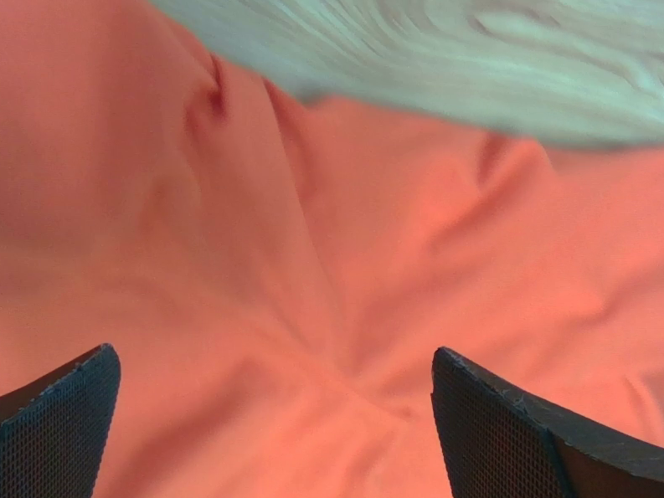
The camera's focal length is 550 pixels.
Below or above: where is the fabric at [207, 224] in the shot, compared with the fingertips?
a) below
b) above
b)
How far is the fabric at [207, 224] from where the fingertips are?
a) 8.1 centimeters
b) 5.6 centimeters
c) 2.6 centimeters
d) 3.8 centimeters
a)
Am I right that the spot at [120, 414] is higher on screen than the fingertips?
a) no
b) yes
a)
